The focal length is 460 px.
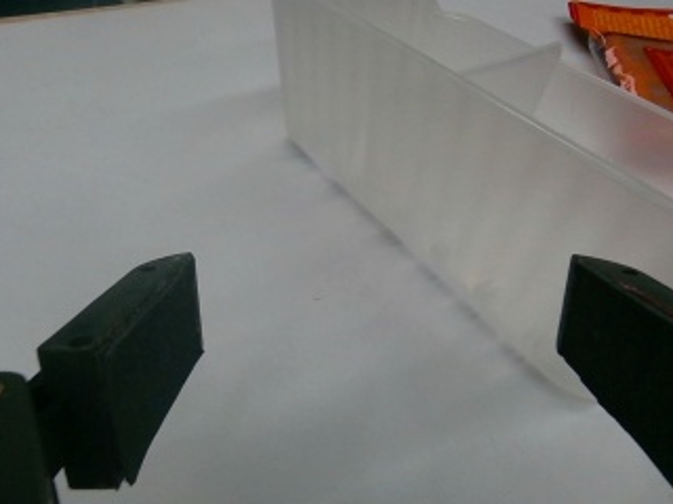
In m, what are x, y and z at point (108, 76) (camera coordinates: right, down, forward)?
(-0.154, -0.119, 0.304)

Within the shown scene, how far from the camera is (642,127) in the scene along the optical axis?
0.738ft

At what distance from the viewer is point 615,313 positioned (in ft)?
0.266

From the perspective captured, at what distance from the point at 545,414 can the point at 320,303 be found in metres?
0.095

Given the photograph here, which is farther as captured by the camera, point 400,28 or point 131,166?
point 400,28

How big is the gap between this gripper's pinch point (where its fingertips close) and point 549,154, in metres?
0.062

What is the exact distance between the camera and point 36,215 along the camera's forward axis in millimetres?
213

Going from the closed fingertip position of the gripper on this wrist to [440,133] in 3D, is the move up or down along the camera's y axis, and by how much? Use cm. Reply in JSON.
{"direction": "up", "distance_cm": 4.8}

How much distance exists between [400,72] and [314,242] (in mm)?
86

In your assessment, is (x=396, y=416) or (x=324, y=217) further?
(x=324, y=217)

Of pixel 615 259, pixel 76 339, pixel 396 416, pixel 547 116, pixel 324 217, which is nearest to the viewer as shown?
pixel 76 339

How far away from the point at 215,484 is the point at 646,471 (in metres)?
0.144

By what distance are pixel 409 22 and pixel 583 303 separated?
24.5 cm

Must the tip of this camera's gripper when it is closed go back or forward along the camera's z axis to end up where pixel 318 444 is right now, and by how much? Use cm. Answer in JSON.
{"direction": "forward", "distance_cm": 4.0}

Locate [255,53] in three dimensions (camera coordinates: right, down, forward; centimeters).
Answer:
(-6.1, -15.1, 34.3)

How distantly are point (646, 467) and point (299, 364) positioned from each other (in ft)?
0.410

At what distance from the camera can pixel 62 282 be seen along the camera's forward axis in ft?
0.617

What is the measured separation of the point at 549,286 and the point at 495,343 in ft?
0.141

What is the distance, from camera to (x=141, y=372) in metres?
0.073

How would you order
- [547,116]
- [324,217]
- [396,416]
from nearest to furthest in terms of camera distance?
[396,416]
[324,217]
[547,116]

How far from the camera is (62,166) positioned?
0.778ft

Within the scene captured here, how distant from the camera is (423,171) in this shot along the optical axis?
177 millimetres

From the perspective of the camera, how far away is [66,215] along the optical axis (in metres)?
0.214

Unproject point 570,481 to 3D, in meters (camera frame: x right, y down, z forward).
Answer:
(0.077, 0.076, 0.149)

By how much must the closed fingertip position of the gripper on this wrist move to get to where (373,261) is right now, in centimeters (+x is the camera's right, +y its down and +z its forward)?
(0.7, -0.2, 9.7)

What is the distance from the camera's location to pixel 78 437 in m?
0.065

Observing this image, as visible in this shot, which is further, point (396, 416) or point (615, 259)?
point (396, 416)
